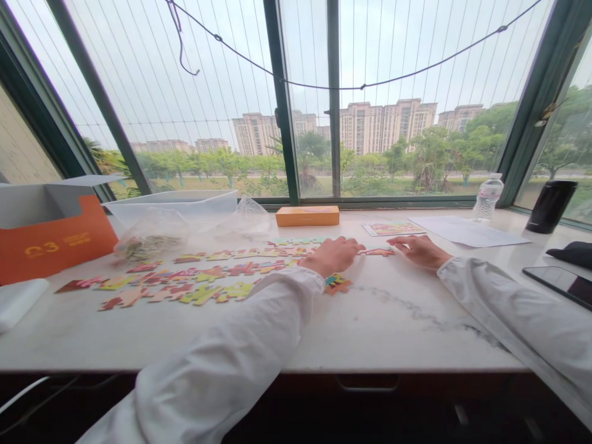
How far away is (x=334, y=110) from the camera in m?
0.737

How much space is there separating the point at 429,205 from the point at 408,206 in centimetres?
9.8

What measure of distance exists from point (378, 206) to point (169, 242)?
0.785m

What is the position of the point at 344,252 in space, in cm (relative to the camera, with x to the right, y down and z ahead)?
(9.4, 7.8, 36.4)

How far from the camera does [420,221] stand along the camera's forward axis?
656mm

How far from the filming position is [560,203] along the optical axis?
431 millimetres

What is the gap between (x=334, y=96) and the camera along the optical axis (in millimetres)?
706

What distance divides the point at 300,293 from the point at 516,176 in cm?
112.2

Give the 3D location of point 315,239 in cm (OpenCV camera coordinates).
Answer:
(6.2, 6.9, 57.7)

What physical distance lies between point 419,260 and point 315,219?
39.6 centimetres

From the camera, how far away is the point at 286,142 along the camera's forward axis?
0.766 meters

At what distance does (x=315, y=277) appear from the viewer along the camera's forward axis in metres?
0.293

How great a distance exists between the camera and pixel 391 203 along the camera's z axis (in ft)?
2.756

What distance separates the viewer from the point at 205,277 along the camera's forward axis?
0.445 meters

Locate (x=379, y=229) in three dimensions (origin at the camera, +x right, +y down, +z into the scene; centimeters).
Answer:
(28.1, 3.3, 61.3)

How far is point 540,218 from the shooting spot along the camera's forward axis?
0.473m
